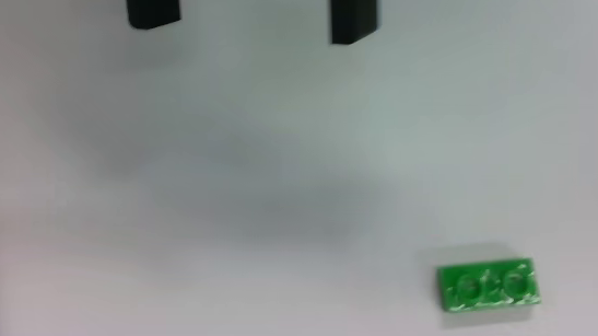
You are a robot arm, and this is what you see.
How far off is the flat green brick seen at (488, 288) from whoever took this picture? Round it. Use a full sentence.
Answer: From where the picture was taken, the flat green brick seen at (488, 288) is about 23 centimeters away.
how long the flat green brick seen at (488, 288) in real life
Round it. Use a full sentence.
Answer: The estimated length of the flat green brick seen at (488, 288) is 3 centimeters.
